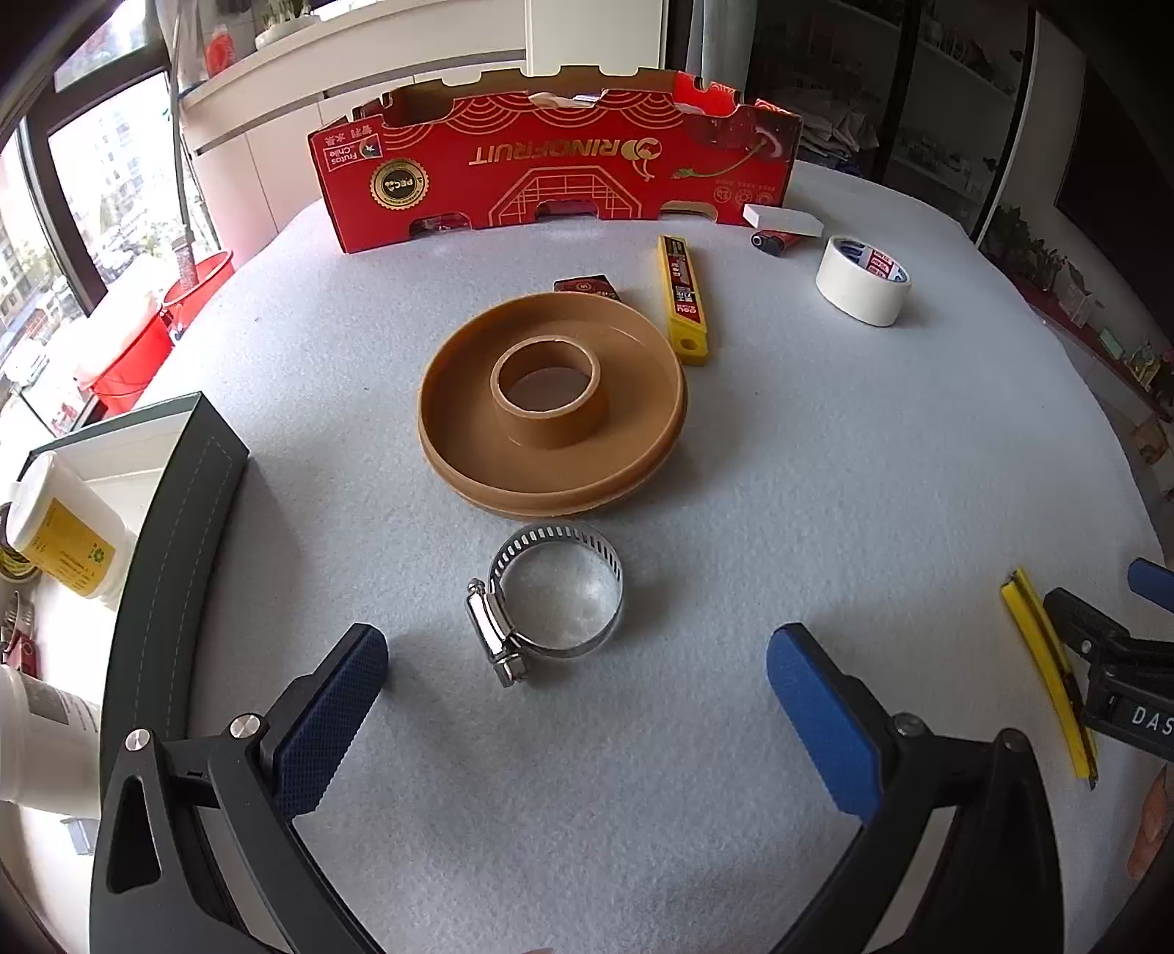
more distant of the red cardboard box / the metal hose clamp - The red cardboard box
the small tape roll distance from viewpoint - 17.4 centimeters
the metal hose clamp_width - 4.1 centimeters
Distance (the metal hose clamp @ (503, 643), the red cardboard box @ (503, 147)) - 24.4 centimeters
